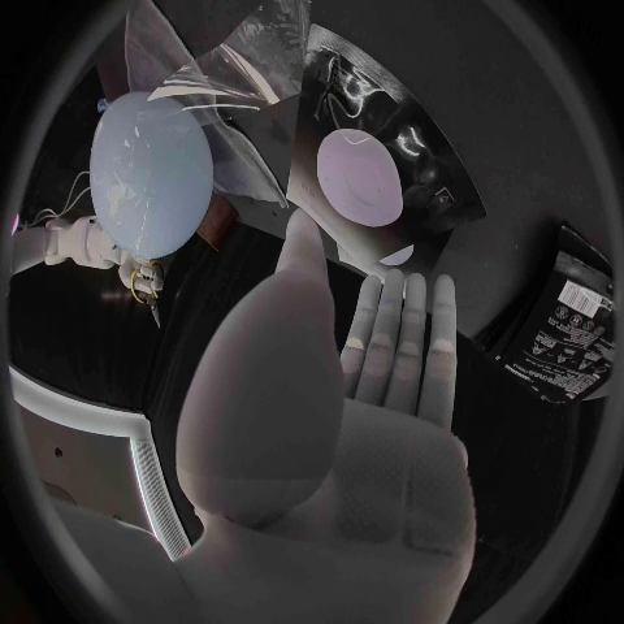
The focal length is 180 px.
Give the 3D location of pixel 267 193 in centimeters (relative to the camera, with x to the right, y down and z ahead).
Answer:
(-7.4, -15.0, 24.8)

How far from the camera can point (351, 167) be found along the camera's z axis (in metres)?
0.121

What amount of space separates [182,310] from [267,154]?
1315 millimetres

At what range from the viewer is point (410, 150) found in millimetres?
80

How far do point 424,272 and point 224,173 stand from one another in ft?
1.174

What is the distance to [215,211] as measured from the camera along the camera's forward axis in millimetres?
412

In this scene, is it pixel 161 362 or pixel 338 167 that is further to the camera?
pixel 161 362

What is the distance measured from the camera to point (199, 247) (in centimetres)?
117.6

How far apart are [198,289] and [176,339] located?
0.363 metres

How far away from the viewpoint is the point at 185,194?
0.158m

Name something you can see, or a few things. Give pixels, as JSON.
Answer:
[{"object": "black pouch", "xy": [567, 313]}]

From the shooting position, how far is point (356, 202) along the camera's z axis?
0.493ft

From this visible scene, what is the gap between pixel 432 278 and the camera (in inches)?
6.96

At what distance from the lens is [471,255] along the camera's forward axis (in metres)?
0.116

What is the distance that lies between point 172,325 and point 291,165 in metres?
1.462

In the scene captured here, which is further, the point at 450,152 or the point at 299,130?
the point at 299,130

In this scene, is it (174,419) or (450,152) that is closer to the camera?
(450,152)

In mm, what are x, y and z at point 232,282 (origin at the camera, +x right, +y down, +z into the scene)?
(-465, -135, 929)
